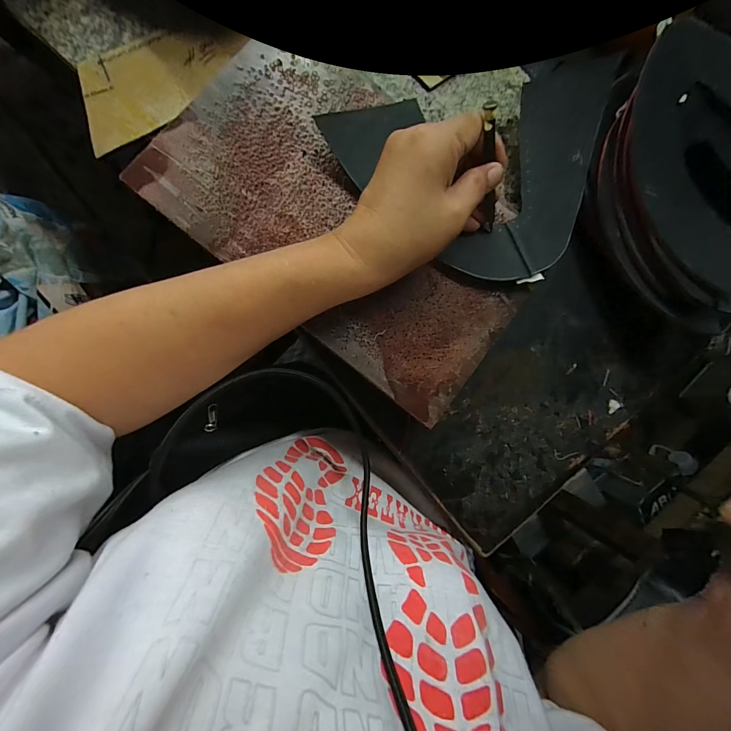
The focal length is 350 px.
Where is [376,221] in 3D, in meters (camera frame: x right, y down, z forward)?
(0.006, -0.083, 0.204)

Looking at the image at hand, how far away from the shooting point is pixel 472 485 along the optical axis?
1.004 ft

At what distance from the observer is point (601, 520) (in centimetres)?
62.6

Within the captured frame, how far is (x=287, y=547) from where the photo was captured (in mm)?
208

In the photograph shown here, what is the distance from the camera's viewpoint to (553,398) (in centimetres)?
32.1

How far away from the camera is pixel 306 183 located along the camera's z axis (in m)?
0.26

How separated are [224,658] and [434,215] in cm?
23.3

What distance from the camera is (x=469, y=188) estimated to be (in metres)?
0.22

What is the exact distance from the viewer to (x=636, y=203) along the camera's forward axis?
298 millimetres

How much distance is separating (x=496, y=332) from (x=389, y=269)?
4.47 inches

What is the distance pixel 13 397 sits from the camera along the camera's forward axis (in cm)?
16.1

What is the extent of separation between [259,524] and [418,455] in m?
0.15

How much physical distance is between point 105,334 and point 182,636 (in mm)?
146

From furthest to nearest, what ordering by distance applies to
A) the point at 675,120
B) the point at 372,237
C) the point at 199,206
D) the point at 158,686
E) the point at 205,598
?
the point at 675,120 > the point at 199,206 > the point at 372,237 > the point at 205,598 > the point at 158,686

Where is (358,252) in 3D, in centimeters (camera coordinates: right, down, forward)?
(-0.4, -6.6, 20.6)

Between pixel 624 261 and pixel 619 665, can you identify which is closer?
pixel 619 665

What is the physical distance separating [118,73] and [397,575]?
407mm

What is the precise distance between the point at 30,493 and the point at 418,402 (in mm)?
217

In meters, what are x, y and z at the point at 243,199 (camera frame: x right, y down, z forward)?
(-0.087, -0.119, 0.253)

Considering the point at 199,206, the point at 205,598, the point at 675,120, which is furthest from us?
the point at 675,120

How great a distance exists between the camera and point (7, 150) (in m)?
0.51

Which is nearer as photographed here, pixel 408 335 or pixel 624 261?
pixel 408 335

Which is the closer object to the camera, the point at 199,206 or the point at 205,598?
the point at 205,598
